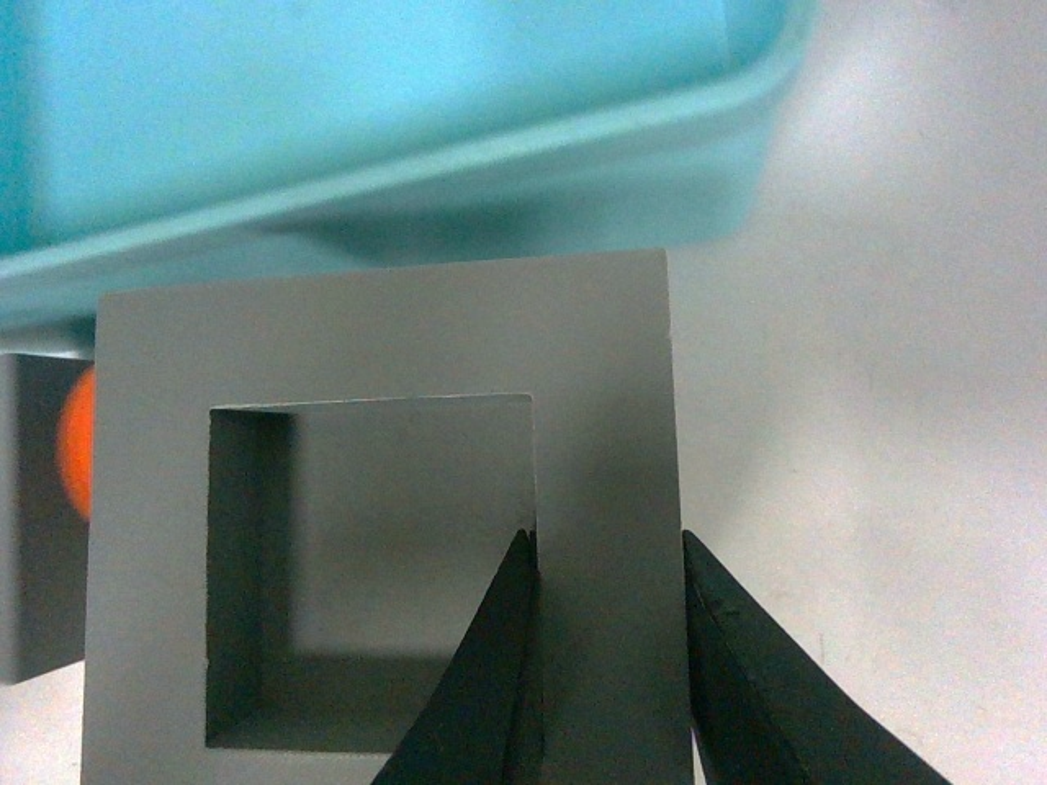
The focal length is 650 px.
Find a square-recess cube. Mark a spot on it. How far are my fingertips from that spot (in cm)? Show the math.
Where the fingertips would meet: pixel (575, 546), depth ≈ 10.0 cm
Square-recess cube: pixel (329, 450), depth ≈ 11.0 cm
Forward = object depth - fingertip depth = 11.0 - 10.0 = 1.0 cm
Right of the fingertips ≈ -4.1 cm
Down from the fingertips ≈ -1.4 cm
Distance = √(forward² + right² + down²) = √(1.0² + (-4.1)² + (-1.4)²) = 4.4 cm
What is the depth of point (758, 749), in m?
0.068
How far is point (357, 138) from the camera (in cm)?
23.2
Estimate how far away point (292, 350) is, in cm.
9.6
